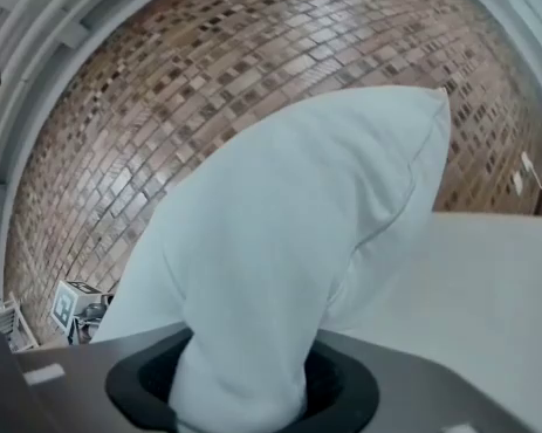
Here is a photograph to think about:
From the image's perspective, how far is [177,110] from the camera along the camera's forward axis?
19.86 inches

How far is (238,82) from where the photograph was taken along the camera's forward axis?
19.84 inches

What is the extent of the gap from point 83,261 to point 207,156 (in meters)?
0.732

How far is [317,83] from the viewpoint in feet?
1.654

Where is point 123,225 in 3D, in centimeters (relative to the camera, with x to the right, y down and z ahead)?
(-52.9, 1.9, 50.9)

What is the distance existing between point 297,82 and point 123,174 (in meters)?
0.668

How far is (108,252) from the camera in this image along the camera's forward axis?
0.509 m

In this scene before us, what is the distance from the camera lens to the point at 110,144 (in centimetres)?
50.5

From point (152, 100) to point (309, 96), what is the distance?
538 millimetres

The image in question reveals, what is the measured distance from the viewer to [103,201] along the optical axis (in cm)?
50.7

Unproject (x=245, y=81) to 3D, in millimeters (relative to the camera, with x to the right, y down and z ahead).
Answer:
(-69, -438, 504)

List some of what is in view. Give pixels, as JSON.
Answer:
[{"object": "cloth", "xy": [253, 341]}]

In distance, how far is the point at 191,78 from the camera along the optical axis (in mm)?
503

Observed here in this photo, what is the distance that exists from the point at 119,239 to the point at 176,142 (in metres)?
0.411

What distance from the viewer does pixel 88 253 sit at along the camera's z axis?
508 millimetres
